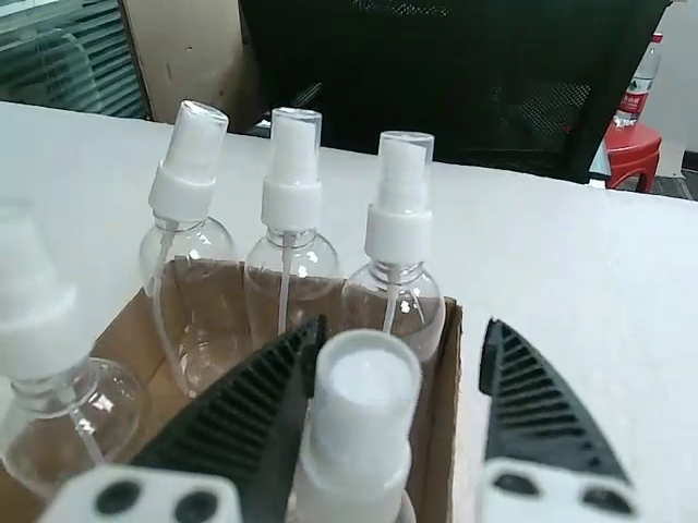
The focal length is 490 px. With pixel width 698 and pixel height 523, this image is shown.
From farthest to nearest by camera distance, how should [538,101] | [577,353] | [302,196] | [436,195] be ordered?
[538,101]
[436,195]
[577,353]
[302,196]

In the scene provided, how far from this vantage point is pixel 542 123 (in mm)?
614

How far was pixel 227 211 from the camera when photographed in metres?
0.397

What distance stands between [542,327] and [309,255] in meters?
0.186

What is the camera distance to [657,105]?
1.822 m

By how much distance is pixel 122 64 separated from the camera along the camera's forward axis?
108.5 cm

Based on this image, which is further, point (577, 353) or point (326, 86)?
point (326, 86)

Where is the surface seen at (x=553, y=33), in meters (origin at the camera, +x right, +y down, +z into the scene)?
(0.206, -0.243, 0.525)

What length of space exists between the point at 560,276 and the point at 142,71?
1074mm

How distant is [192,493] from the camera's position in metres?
0.073

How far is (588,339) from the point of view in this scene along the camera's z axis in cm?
31.0

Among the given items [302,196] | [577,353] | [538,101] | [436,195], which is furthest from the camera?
[538,101]

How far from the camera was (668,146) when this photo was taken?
1869 mm

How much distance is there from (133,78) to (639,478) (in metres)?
1.211

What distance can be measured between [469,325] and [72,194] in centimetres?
33.9

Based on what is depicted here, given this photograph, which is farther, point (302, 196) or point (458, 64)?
point (458, 64)

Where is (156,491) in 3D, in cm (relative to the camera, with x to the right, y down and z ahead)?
(-3.0, 3.4, 7.2)

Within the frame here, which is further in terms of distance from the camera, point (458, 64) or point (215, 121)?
point (458, 64)

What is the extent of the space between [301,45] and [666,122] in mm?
1744

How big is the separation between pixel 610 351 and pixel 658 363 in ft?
0.090

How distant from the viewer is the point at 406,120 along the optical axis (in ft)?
2.157

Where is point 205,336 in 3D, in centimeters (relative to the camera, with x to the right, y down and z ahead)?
(-8.7, 4.2, 27.8)

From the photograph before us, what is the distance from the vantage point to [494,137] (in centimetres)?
64.1
